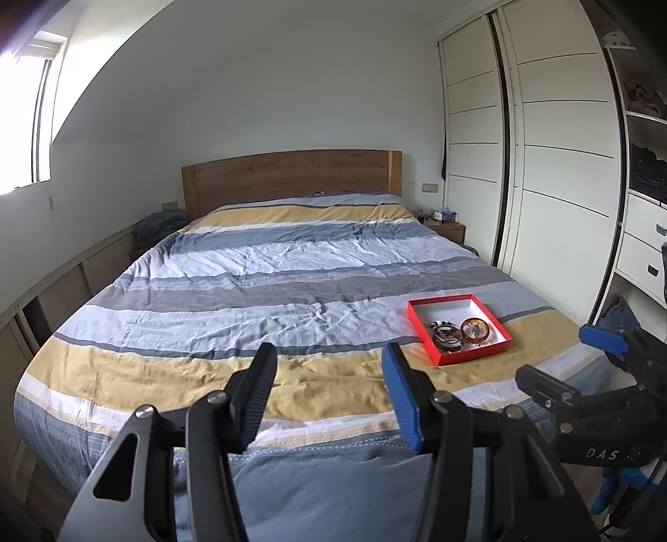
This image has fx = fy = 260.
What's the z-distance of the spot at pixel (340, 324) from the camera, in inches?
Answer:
24.1 in
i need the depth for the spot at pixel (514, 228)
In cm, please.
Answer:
138.3 cm
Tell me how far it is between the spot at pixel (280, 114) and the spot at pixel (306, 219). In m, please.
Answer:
0.992 m
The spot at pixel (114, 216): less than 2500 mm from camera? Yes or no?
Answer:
Yes
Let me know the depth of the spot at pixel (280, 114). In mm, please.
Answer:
1742 mm
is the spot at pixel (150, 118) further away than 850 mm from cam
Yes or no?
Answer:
Yes
